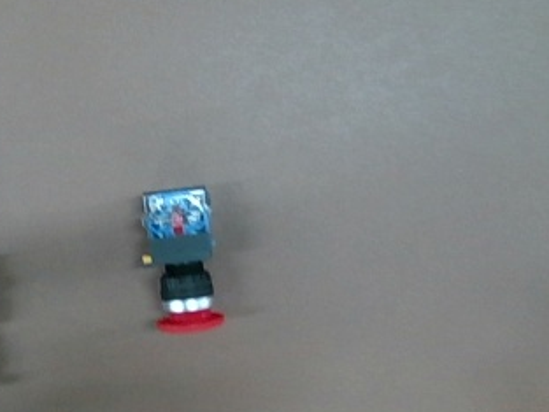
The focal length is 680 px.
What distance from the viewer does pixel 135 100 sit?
0.38 metres

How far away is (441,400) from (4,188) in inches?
11.09

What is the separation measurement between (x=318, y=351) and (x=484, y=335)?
0.315 feet

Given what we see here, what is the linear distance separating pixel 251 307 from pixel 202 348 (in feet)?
0.12

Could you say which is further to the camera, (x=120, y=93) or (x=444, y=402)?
(x=444, y=402)

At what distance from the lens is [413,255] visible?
394mm

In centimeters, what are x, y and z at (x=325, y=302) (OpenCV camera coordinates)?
(2.9, 5.6, 39.3)

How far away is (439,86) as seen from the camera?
0.39 m

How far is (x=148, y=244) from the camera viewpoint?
38.4 cm

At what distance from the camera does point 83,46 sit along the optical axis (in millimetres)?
372

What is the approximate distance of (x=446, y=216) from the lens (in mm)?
393

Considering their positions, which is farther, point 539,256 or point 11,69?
point 539,256

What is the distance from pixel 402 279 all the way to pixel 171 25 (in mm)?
191

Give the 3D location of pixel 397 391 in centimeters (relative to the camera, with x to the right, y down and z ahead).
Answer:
(7.2, 10.9, 39.9)

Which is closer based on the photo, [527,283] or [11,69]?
[11,69]

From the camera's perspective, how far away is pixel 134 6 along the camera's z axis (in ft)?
1.22

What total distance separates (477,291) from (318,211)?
10.3cm

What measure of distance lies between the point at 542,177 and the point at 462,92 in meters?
0.07

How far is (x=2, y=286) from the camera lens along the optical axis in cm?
37.9

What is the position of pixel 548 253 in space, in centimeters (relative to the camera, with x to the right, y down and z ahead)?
(15.3, 2.8, 39.8)

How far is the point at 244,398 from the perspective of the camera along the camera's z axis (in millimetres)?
394
